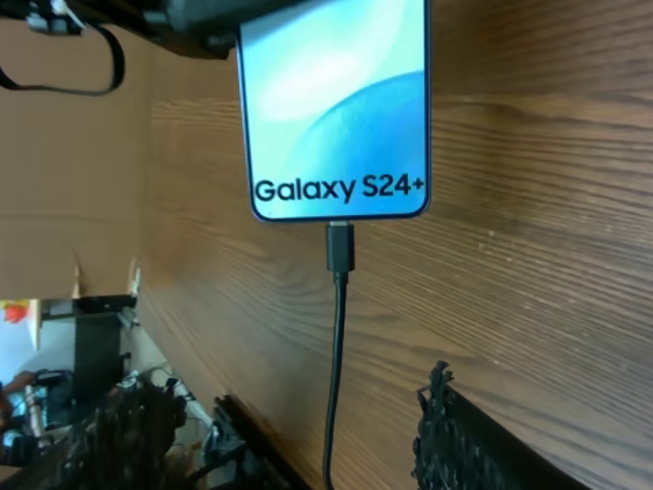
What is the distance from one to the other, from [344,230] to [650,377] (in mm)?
169

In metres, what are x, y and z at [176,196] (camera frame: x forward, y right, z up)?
(0.699, -0.243, 0.078)

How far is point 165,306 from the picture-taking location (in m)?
0.742

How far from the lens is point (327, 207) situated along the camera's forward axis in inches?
7.14

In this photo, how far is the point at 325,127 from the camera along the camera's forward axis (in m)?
0.174

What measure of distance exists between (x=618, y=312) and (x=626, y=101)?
106mm

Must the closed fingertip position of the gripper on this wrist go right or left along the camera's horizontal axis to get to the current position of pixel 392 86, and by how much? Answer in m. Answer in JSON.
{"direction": "right", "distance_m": 0.030}

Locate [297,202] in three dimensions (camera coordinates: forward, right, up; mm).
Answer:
(182, -12, 18)

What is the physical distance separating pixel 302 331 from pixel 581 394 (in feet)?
0.821

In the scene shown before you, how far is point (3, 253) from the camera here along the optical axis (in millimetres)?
693

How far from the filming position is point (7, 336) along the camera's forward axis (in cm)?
312.1

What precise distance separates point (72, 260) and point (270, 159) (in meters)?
0.734

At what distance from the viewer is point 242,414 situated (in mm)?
531

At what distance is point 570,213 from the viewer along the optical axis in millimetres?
249

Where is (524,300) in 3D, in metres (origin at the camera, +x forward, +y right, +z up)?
(0.268, 0.117, -0.033)

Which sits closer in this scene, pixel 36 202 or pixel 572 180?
pixel 572 180

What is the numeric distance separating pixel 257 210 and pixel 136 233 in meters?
0.729

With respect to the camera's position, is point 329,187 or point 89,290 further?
point 89,290

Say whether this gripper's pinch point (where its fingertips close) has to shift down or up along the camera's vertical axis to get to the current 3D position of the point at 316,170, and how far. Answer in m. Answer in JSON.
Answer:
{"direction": "up", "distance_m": 0.064}

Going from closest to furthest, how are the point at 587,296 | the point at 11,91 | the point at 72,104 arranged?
the point at 587,296
the point at 11,91
the point at 72,104

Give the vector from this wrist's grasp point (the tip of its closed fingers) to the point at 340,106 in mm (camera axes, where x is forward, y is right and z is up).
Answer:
(77, 11, 88)

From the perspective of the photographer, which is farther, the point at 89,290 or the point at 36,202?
the point at 89,290

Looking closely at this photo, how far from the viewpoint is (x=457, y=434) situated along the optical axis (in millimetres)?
77

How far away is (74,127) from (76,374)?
324.5 centimetres

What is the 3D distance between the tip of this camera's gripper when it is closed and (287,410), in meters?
0.390

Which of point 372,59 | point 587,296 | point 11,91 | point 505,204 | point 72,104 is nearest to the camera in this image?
point 372,59

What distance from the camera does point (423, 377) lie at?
32.6 cm
